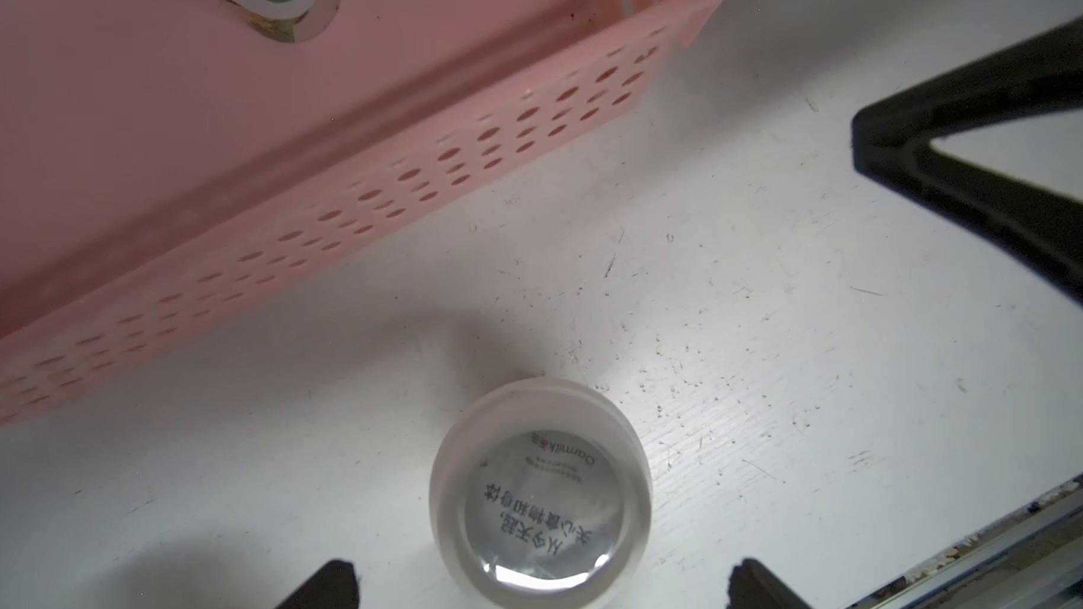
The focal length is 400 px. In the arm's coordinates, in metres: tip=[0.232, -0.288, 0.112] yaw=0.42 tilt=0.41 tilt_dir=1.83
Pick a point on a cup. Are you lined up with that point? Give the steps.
Cup: at (538, 494)
Going straight down, the gripper lands at: (539, 524)
Gap right in the image ≈ 0.000 m
Gap up in the image ≈ 0.009 m
Image right, in the arm's axes = (cos(yaw), sin(yaw)) = (cos(0.42), sin(0.42)) = (0.913, 0.408)
Image up, in the arm's axes = (-sin(yaw), cos(yaw)) = (-0.408, 0.913)
Move = gap right × image right + gap up × image up = 0.000 × (0.913, 0.408) + 0.009 × (-0.408, 0.913) = (-0.004, 0.008) m
Goal = tip + move = (0.232, -0.288) + (-0.004, 0.008) = (0.228, -0.280) m
Length of the move = √((-0.004)² + 0.008²) = 0.009 m
Lined up (within 0.02 m)? 0.009 < 0.02, so yes
